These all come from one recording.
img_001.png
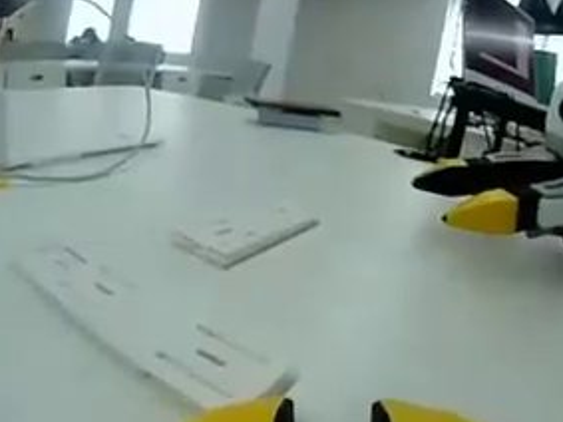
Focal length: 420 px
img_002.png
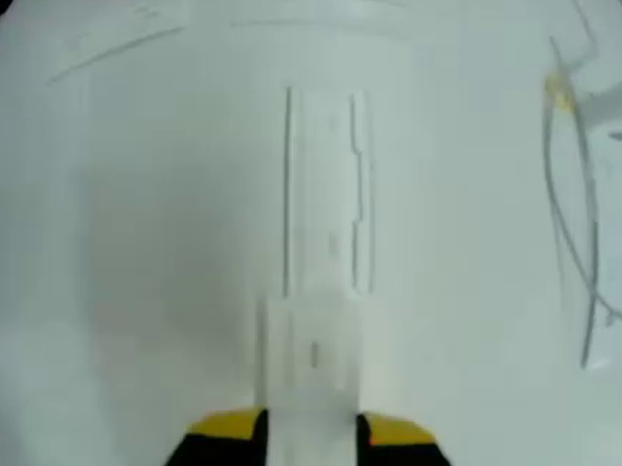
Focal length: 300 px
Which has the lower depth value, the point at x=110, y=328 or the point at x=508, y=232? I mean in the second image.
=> The point at x=110, y=328.
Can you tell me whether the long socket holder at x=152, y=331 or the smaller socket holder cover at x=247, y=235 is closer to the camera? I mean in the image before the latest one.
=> The long socket holder.
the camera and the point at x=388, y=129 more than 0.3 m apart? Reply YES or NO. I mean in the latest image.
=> NO.
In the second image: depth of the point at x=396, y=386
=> ~0.139 m.
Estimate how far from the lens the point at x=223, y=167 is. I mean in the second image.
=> ~0.137 m.
